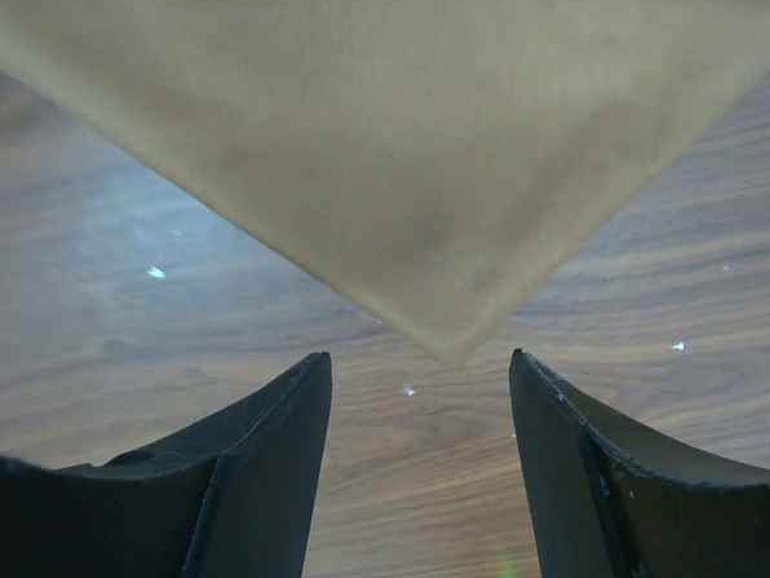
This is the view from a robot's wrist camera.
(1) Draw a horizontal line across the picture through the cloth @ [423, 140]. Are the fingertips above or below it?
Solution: Below
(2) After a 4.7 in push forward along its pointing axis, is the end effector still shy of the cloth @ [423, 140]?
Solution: No
